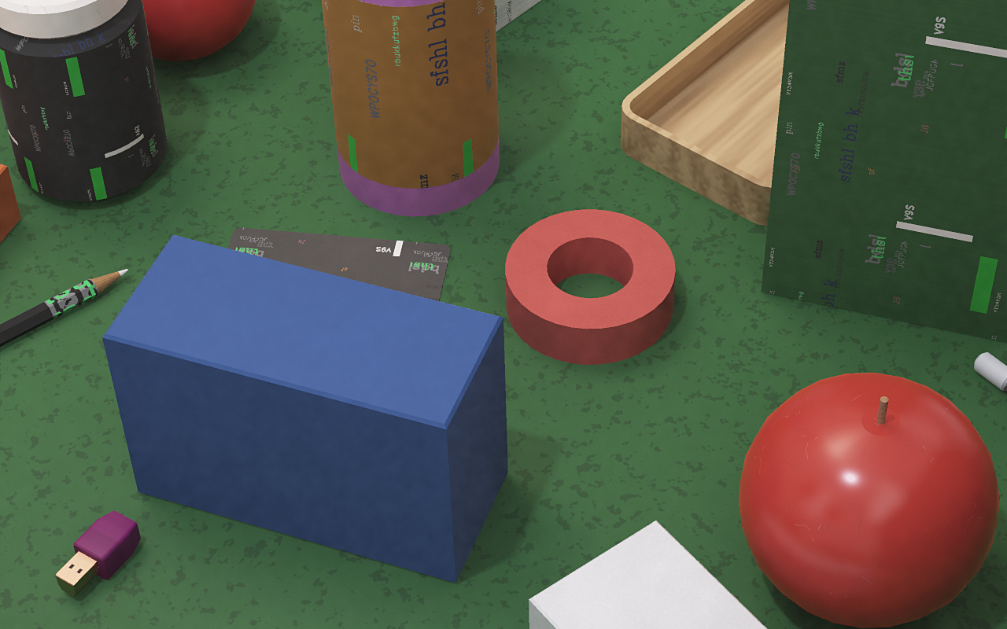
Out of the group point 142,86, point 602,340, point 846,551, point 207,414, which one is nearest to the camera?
point 846,551

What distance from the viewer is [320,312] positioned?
66.7 centimetres

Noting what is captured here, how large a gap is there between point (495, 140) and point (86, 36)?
0.163m

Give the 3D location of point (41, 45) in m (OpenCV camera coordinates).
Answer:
(-0.170, -0.099, 0.764)

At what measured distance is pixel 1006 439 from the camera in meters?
0.729

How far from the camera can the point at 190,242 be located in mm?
691

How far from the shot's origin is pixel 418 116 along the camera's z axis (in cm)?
77.8

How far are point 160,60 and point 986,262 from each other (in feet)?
1.189

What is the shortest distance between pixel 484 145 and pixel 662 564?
222 millimetres

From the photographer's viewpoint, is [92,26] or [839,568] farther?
[92,26]

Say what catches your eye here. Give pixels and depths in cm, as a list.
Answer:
- plug (99, 552): 68.7 cm

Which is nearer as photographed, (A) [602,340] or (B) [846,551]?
(B) [846,551]

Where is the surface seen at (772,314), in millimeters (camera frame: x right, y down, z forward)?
(100, 0, 773)

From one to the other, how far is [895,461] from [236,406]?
208 millimetres

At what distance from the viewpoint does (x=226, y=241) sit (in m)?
0.807

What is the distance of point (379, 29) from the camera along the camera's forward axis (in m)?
0.749

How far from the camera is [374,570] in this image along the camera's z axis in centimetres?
69.4

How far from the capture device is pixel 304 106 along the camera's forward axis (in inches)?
33.95
